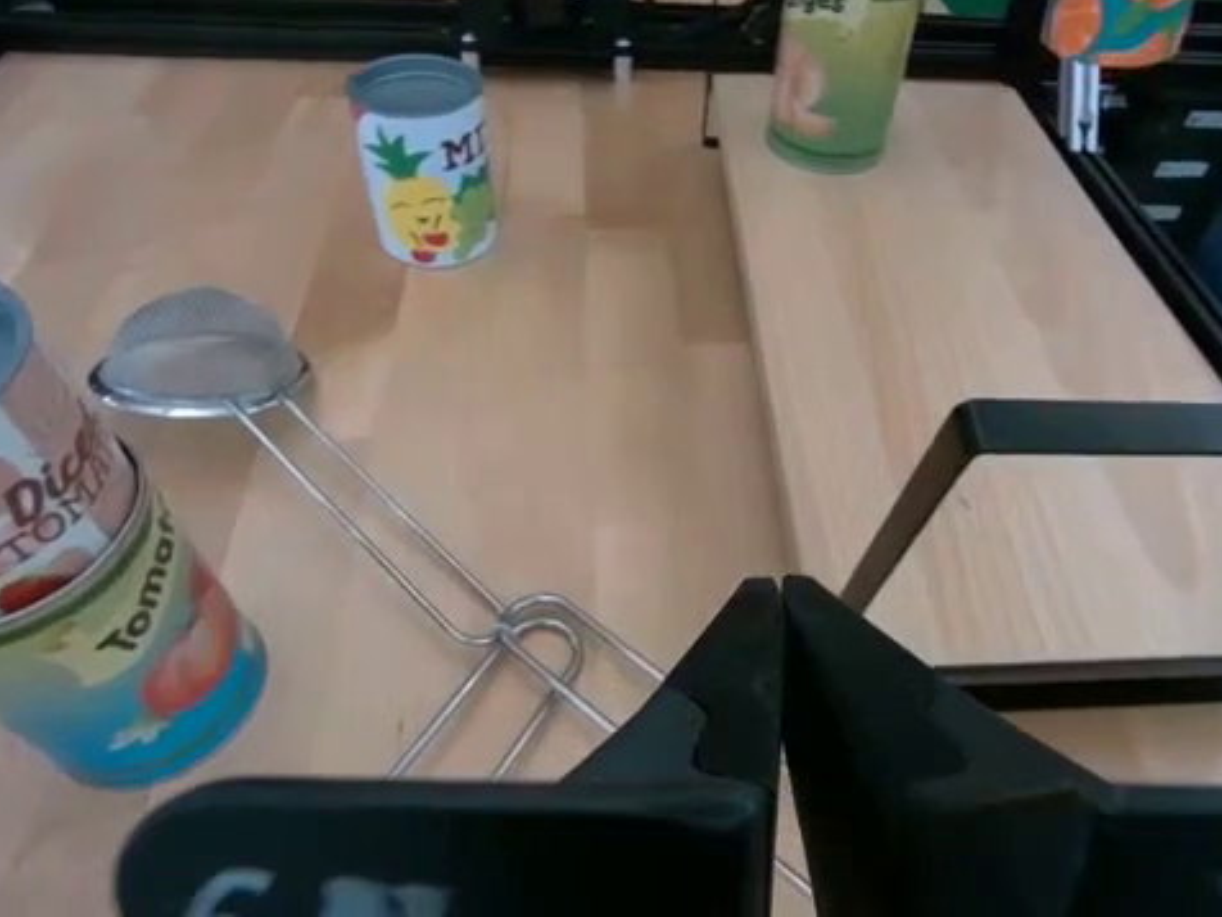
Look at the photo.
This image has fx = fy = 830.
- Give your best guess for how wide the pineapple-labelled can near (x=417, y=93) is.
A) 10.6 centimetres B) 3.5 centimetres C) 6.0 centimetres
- C)
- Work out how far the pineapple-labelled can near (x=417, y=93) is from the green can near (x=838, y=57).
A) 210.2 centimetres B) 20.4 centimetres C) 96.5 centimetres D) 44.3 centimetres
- B)
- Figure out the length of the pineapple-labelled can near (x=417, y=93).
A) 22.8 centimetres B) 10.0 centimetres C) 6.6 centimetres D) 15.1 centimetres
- B)
